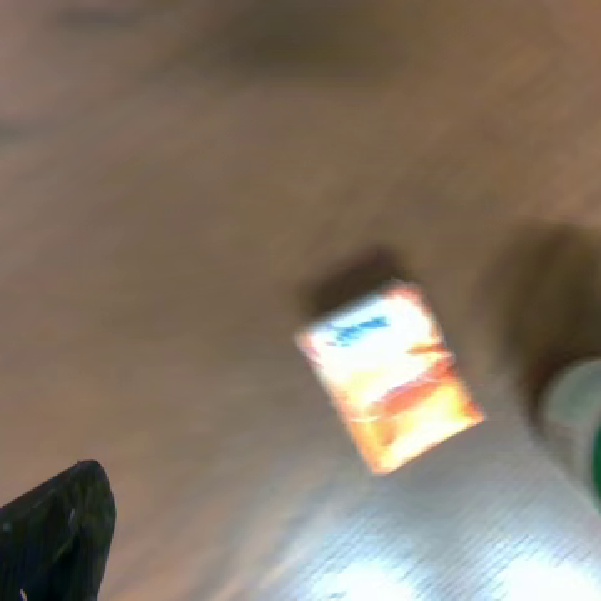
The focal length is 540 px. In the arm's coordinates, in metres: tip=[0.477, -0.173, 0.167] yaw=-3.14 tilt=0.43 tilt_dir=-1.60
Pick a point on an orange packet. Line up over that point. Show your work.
Orange packet: at (379, 356)
Spot straight below the gripper: (368, 376)
Gap right in the image ~ 0.005 m
Gap up in the image ~ 0.009 m
Image right, in the arm's axes = (cos(yaw), sin(yaw)) = (cos(-3.14), sin(-3.14)) = (-1.000, -0.002)
Image up, in the arm's axes = (-sin(yaw), cos(yaw)) = (0.002, -1.000)
Move = gap right * image right + gap up * image up = 0.005 * (-1.000, -0.002) + 0.009 * (0.002, -1.000) = (-0.005, -0.009) m
Target = tip + move = (0.477, -0.173) + (-0.005, -0.009) = (0.472, -0.182) m
Length of the move = sqrt((-0.005)**2 + (-0.009)**2) = 0.010 m
Lined up to begin with (within 0.02 m)? 0.010 < 0.02, so yes
